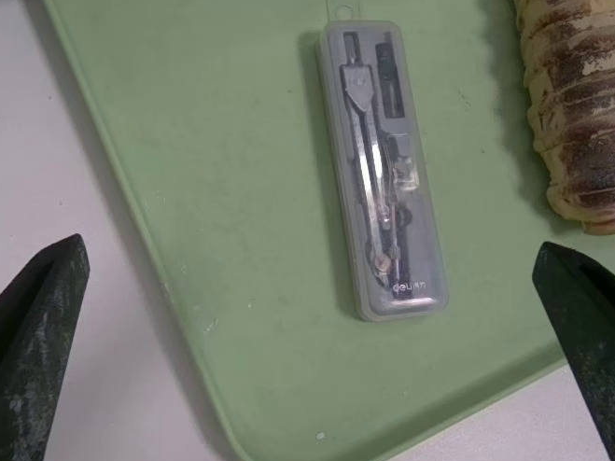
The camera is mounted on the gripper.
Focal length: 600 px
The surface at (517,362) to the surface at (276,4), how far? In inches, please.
7.3 inches
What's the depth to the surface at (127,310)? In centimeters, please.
It's 22.0 centimeters away.
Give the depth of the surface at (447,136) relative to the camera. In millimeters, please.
I'd estimate 274 millimeters.
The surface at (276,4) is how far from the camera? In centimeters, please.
It's about 26.6 centimeters away.
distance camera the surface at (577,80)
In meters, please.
Roughly 0.261 meters.
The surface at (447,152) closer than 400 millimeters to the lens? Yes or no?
yes
